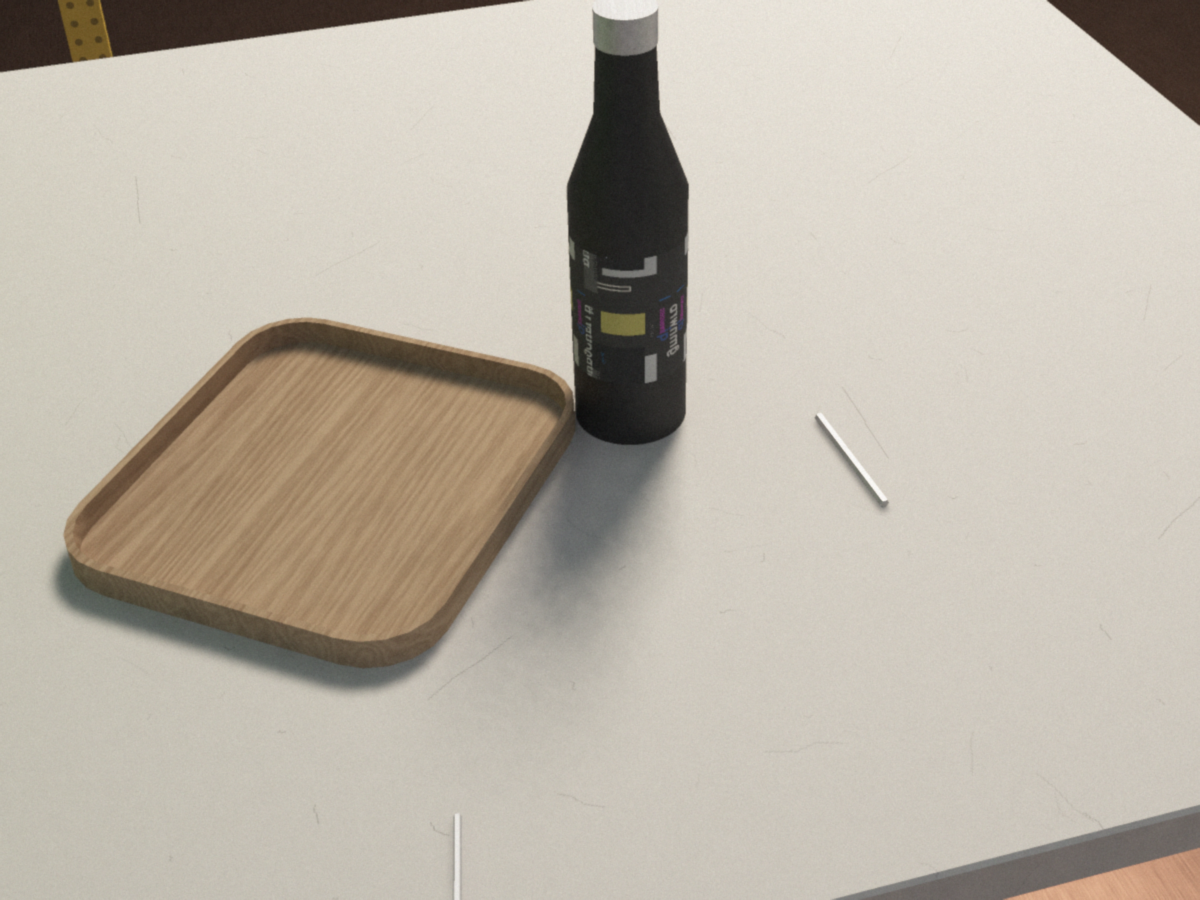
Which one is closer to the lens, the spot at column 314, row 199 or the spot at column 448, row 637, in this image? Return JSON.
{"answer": "spot at column 448, row 637"}

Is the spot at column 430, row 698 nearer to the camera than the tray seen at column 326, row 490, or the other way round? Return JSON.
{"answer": "spot at column 430, row 698"}

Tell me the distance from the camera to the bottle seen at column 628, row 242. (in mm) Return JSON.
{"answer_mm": 778}

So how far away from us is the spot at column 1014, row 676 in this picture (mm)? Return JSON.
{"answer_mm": 722}

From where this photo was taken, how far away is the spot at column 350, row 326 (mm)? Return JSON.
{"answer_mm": 918}

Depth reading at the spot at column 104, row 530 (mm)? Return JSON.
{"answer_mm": 808}

